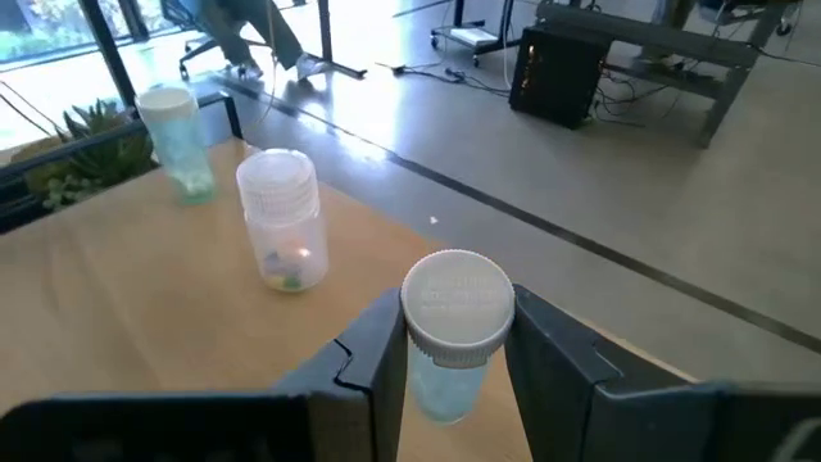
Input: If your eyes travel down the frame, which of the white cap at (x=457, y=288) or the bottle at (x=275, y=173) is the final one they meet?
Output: The white cap.
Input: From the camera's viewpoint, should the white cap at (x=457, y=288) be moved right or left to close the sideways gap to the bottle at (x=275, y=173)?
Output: Left.
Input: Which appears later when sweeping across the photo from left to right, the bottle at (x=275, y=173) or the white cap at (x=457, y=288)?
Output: The white cap.
